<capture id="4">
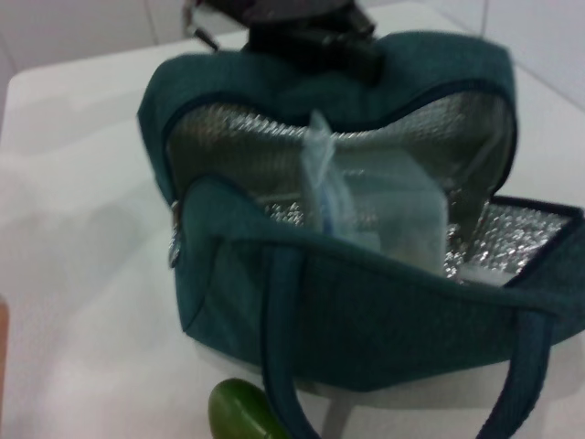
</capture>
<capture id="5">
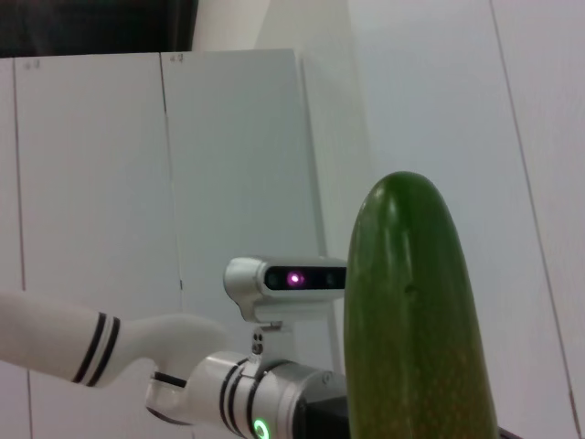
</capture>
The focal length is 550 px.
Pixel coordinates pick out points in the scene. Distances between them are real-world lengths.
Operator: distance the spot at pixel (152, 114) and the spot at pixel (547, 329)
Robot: 95.9 cm
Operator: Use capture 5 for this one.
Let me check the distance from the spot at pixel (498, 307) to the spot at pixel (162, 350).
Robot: 44.0 cm
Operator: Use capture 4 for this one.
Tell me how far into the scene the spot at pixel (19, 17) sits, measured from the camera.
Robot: 103.3 cm
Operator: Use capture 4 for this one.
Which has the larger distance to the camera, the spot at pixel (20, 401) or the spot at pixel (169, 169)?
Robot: the spot at pixel (20, 401)
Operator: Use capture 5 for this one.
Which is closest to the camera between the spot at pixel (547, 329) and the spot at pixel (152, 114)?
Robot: the spot at pixel (547, 329)
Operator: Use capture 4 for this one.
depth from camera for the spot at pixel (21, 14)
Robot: 103.1 cm
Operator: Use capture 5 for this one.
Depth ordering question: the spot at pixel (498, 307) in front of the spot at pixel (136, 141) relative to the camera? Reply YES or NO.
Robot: YES
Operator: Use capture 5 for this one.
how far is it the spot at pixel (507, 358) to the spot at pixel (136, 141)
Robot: 90.6 cm
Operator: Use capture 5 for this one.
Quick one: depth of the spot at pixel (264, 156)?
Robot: 129.6 cm
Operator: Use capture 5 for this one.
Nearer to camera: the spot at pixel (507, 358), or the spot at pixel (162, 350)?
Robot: the spot at pixel (162, 350)
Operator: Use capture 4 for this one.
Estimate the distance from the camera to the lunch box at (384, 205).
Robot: 29.6 cm
